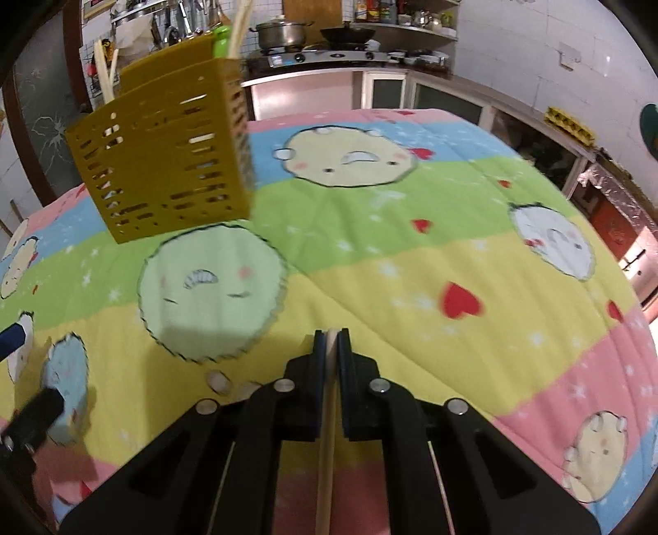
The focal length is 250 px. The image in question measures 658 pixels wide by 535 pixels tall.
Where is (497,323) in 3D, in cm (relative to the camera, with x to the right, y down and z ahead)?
(10.0, 3.2, 12.5)

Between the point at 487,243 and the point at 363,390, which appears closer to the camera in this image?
the point at 363,390

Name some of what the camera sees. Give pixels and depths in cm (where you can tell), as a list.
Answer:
- green-handled utensil (222,41)
- mustard-yellow slotted plastic utensil holder (164,164): 14.8 cm
- pale wooden chopstick (325,460): 8.9 cm

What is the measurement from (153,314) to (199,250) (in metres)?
0.059

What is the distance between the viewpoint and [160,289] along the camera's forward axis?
0.150 metres

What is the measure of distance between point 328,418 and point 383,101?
4.964 feet

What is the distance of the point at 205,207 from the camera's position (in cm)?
18.3

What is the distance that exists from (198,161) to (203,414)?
0.164 meters

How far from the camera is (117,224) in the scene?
0.173 meters

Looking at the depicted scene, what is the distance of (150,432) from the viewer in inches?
3.59

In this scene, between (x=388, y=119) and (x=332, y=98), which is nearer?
(x=388, y=119)

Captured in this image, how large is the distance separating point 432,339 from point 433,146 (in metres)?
0.244

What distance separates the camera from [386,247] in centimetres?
16.5

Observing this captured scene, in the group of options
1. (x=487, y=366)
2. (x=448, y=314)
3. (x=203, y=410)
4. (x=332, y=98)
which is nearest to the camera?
(x=203, y=410)

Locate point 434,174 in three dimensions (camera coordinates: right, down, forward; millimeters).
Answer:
(101, -93, 219)

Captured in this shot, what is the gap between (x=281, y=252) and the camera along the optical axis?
0.170 metres

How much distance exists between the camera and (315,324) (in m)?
0.135

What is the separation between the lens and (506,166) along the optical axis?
22.8 cm
